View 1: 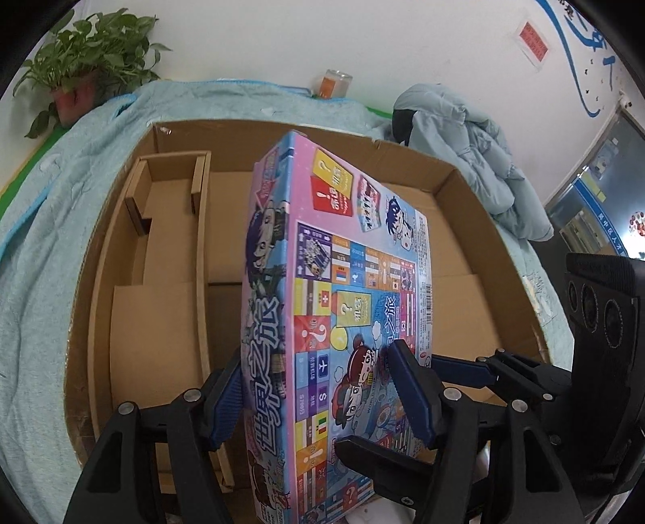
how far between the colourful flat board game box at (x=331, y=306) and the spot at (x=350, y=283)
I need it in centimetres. approx. 1.5 centimetres
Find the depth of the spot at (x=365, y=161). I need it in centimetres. approx. 32.0 centimetres
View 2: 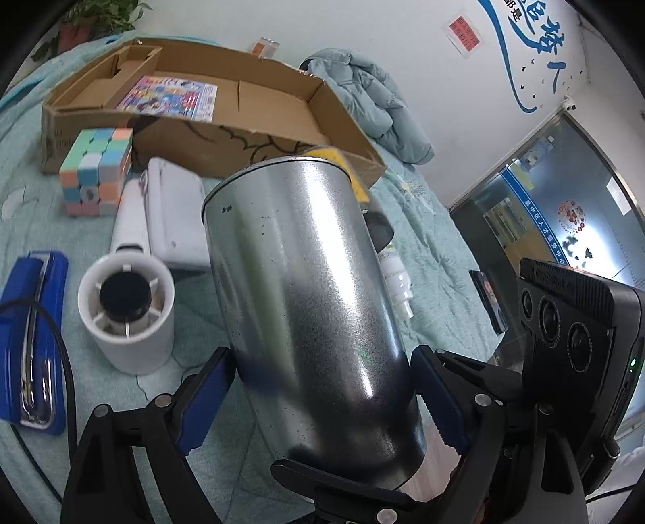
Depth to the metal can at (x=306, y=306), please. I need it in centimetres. approx. 9.6 centimetres
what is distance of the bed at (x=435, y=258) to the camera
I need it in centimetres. approx. 43.2 centimetres
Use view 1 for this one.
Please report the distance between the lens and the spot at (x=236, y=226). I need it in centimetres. approx. 24.5 centimetres
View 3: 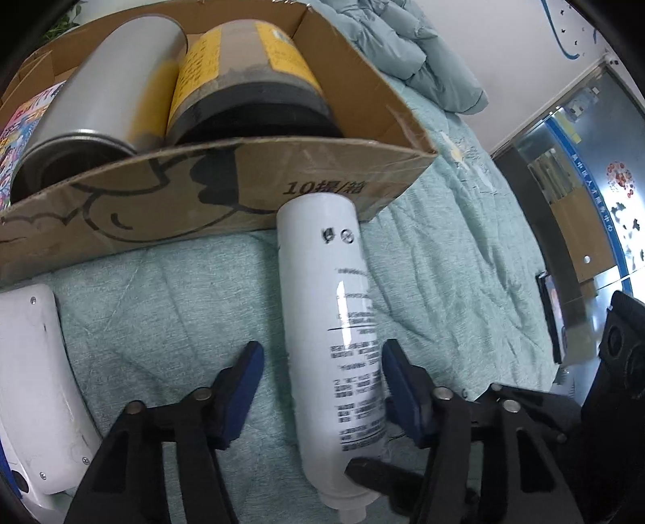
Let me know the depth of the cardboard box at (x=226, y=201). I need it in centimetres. approx. 10.3 centimetres
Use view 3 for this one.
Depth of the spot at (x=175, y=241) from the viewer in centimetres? approx. 11.9 centimetres
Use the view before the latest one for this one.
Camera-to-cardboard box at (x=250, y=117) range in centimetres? approx. 32.5 centimetres
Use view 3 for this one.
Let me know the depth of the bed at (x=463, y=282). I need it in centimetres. approx. 20.1 centimetres
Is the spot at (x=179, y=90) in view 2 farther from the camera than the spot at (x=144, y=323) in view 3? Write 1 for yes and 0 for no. 1
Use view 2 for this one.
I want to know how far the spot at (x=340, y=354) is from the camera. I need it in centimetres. approx. 9.3 centimetres
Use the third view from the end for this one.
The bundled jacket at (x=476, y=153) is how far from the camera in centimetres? approx. 41.5 centimetres
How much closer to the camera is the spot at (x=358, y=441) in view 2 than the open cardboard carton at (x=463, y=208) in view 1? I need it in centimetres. 25.3 centimetres
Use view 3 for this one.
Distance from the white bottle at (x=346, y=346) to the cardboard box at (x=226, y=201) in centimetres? approx. 8.3 centimetres
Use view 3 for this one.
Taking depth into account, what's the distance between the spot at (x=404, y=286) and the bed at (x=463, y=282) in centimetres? approx. 7.5 centimetres
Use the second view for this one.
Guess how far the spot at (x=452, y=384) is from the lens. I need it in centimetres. approx. 8.1 centimetres
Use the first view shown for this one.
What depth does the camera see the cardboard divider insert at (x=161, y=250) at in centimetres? approx. 16.9 centimetres
